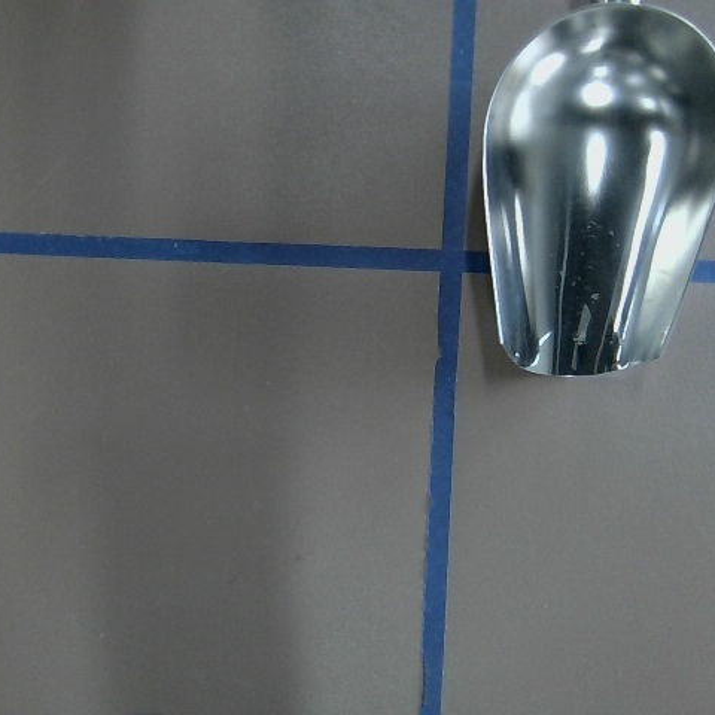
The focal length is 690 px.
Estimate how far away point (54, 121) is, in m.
0.318
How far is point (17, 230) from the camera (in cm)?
31.9
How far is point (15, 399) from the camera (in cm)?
31.9
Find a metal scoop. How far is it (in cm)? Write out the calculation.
Location: (607, 137)
Edges: (484, 165), (710, 213)
Span in the image = √((710 − 484)² + (213 − 165)²) = 231 px
Physical span ≈ 9.4 cm
Depth = focal length × physical span / span in the image = 690 × 9.4 / 231 = 28.1 cm
